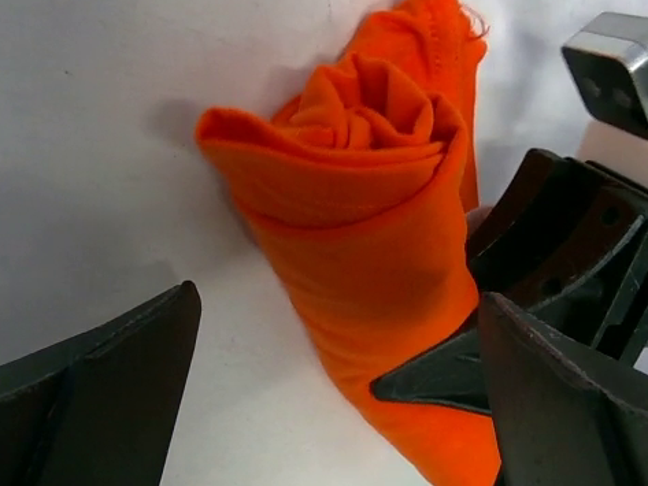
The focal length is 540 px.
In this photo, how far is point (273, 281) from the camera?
198mm

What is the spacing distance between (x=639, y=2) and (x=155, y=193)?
35.0 centimetres

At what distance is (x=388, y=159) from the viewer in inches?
5.89

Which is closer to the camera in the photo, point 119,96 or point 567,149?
point 119,96

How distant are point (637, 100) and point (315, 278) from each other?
129 millimetres

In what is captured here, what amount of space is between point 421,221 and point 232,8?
0.081 metres

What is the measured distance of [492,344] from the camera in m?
0.134

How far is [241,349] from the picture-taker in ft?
0.653

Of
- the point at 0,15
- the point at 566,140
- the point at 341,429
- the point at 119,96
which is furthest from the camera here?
the point at 566,140

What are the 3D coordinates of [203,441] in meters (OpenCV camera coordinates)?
(-0.044, 0.074, 0.202)

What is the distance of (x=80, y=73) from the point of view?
13.1cm

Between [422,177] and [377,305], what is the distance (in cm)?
4.7

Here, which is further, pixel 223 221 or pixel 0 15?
pixel 223 221

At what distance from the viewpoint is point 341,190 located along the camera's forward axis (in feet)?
0.485

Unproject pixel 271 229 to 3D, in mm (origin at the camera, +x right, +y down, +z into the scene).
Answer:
(-15, -4, 159)

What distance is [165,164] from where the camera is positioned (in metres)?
0.154

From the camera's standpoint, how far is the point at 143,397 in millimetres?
115

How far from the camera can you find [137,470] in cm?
11.4

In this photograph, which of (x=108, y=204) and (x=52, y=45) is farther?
(x=108, y=204)

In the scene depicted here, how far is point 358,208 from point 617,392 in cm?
8.8

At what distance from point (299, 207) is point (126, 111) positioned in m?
0.052

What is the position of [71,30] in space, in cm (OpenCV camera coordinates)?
(-5.8, -4.9, 12.7)

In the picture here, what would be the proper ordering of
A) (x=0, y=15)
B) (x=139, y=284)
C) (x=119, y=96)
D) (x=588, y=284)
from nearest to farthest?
(x=0, y=15)
(x=119, y=96)
(x=139, y=284)
(x=588, y=284)
